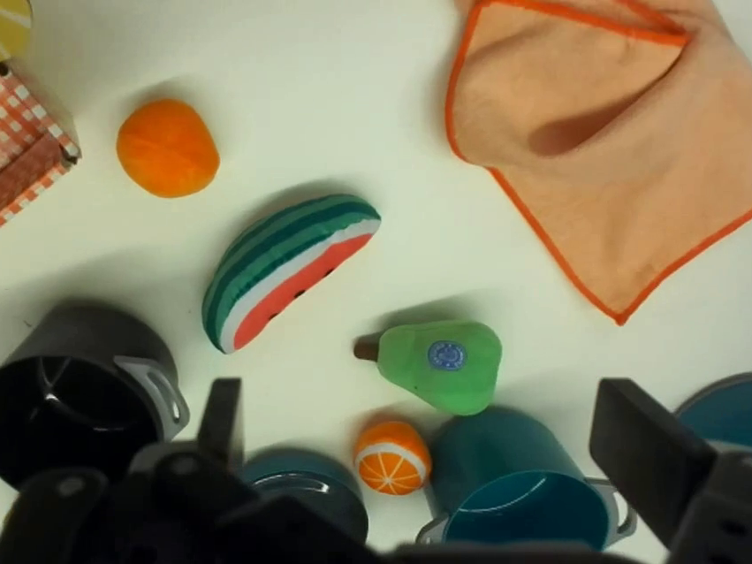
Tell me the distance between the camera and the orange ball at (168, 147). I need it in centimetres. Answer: 35.5 cm
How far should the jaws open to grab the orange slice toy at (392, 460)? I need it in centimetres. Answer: 5.4 cm
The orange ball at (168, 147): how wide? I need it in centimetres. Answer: 5.2 cm
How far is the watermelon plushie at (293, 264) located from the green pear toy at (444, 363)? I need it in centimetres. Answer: 11.9 cm
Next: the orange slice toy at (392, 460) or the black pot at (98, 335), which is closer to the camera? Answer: The black pot
